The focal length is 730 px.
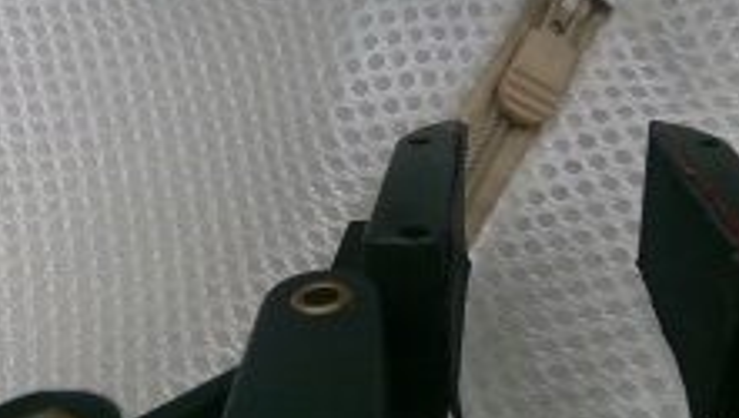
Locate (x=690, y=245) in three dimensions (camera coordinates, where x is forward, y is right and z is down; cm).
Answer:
(7.6, 3.5, 0.4)

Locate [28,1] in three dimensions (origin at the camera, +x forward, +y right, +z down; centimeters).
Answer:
(14.2, -6.3, -3.9)

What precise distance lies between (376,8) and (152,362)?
69mm

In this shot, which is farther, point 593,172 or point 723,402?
point 593,172

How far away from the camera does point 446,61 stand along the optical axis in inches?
4.78

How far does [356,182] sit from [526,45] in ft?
0.120

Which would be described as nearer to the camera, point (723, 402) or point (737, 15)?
point (723, 402)

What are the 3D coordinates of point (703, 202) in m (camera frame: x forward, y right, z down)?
(0.073, 0.036, -0.001)

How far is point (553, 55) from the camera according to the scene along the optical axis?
0.115 meters

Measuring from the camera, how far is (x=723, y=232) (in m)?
0.068

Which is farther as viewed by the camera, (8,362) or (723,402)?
(8,362)

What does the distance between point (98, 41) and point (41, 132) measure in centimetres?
2.0

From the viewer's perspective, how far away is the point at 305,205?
0.127m

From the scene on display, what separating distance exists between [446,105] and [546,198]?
24mm

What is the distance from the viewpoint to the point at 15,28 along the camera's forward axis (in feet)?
0.469

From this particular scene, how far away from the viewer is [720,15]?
0.364 ft

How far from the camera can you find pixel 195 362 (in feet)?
0.405

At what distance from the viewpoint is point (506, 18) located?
11.8 cm

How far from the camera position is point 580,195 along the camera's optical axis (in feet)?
0.364

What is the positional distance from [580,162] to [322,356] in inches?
2.70
